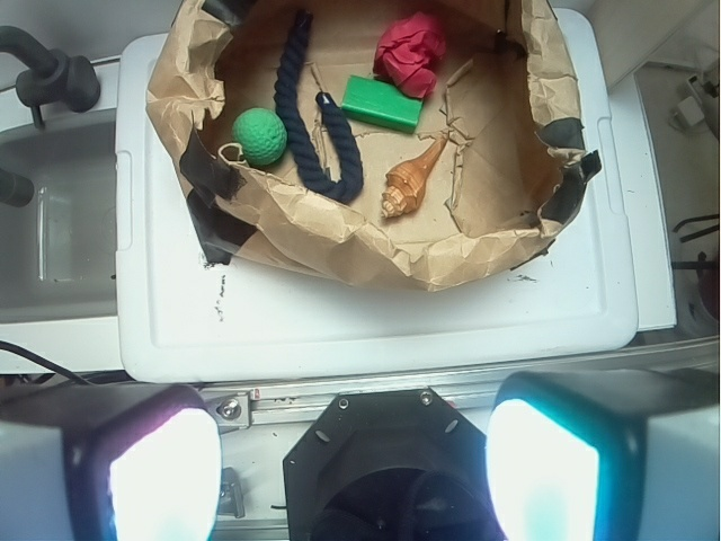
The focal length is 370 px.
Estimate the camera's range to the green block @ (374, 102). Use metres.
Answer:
Looks like 0.287 metres.
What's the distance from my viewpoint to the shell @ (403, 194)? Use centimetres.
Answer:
Its depth is about 27.4 centimetres.
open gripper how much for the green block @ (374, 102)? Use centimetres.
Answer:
I'd say 3.2 centimetres.
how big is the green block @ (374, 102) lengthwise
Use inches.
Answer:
Around 2.4 inches long.
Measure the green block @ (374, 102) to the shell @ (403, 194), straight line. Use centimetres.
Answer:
I'd say 8.0 centimetres.
